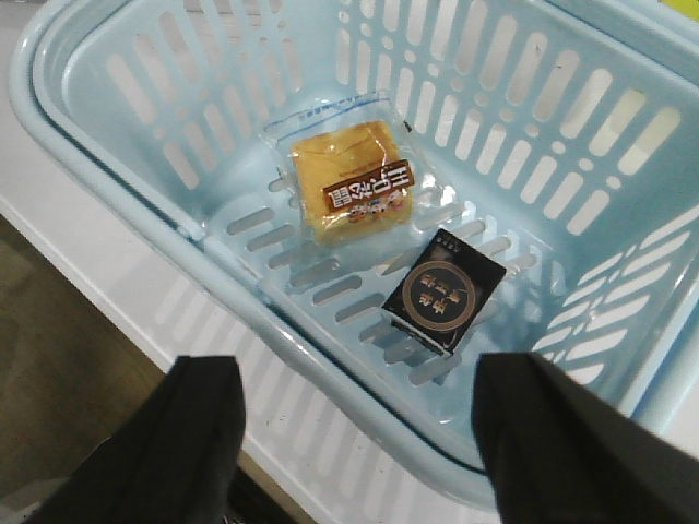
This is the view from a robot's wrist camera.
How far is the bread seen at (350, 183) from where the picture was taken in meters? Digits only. 0.369
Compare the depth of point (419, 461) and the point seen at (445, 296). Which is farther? point seen at (445, 296)
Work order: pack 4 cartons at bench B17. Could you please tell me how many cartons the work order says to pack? The work order says to pack 4 cartons.
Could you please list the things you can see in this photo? I can see a light blue plastic basket, a clear packet with a golden-brown item inside, a small black box and two dark gripper fingers.
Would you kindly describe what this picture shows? The picture looks down past two dark gripper fingers into a slotted plastic container holding a couple of packaged items.
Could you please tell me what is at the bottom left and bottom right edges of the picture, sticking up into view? Dark gripper fingers
